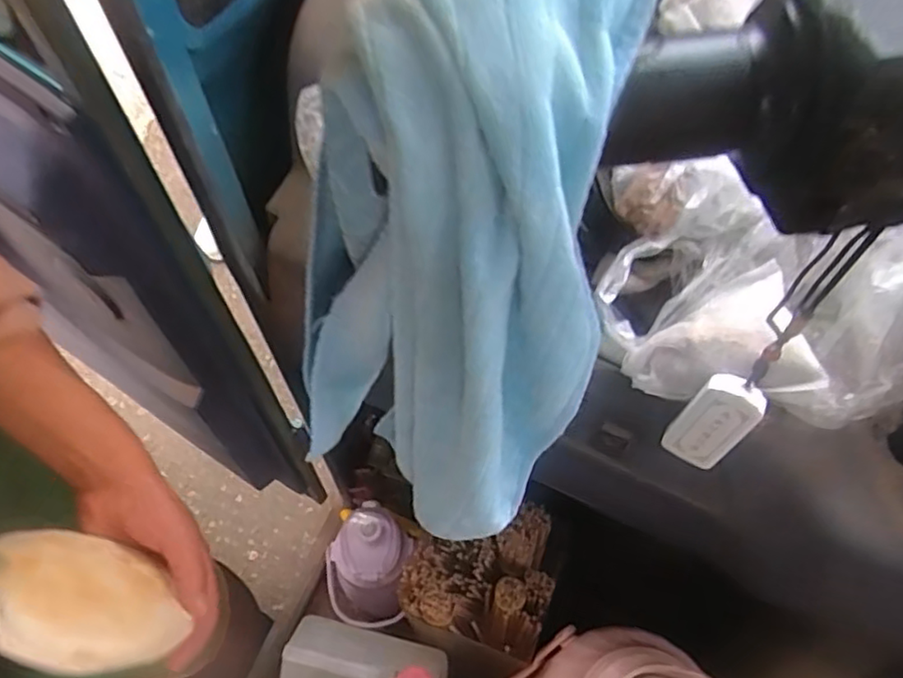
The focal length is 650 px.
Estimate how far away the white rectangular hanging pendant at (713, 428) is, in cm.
33.8
